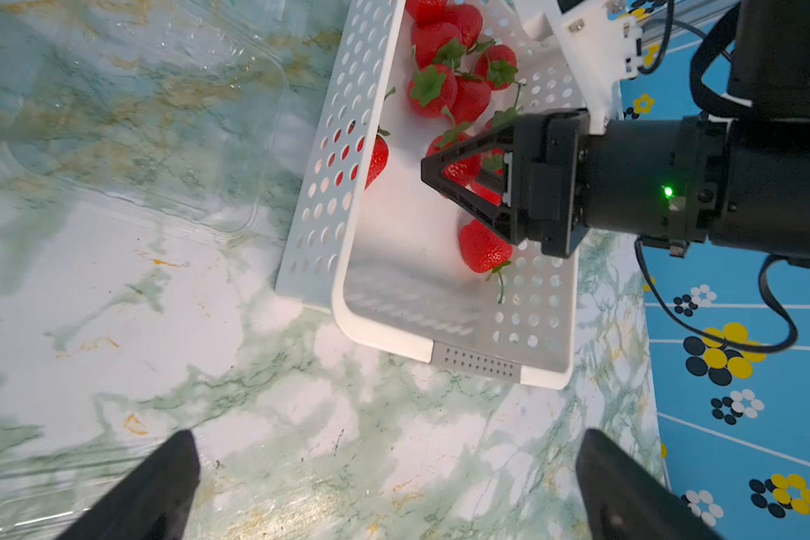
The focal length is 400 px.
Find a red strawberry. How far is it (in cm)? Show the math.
Position in the image: (434, 83)
Edges: (409, 89), (456, 92)
Apparent size = √((456 − 409)² + (92 − 89)²) = 47 px
Physical size ≈ 3.5 cm
Depth = focal length × physical size / apparent size = 400 × 3.5 / 47 = 29.8 cm
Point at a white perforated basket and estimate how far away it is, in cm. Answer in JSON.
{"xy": [375, 266], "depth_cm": 28.7}
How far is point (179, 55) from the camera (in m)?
0.216
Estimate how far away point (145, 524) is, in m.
0.078
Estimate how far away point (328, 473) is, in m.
0.248
